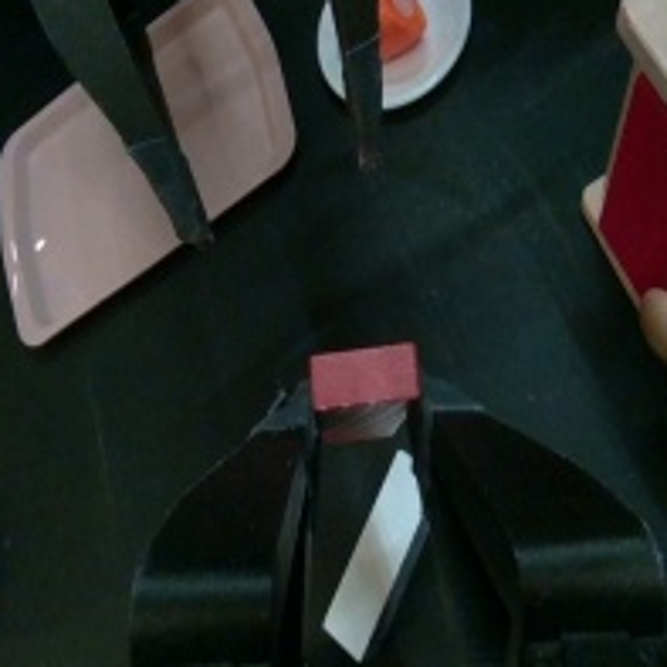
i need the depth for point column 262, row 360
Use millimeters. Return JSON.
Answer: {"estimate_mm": 324}
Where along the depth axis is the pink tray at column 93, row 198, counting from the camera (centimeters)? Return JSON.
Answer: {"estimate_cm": 39.4}
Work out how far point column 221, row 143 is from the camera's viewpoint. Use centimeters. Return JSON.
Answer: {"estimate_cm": 37.5}
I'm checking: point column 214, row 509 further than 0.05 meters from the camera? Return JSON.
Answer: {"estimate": true}
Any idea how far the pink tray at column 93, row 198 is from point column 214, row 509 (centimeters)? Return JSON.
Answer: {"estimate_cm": 35.9}
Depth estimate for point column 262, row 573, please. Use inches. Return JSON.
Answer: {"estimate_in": 2.9}
